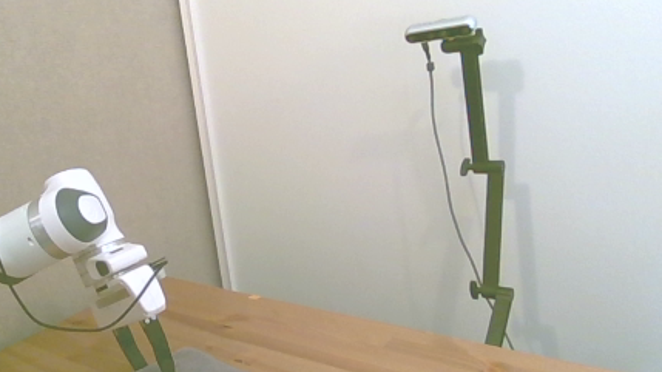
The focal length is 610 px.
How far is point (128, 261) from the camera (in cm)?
88.8
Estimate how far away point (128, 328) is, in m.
0.994
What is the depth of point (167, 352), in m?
0.919
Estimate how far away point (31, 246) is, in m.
0.839
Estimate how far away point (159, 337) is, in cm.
91.4
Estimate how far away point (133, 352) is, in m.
0.987
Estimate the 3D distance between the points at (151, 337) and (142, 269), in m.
0.103
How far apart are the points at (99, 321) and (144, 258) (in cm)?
18.4
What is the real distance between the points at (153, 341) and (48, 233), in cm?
22.2
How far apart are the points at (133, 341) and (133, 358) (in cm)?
2.7
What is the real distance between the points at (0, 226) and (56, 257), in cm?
8.8
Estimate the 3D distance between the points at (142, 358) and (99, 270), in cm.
18.1
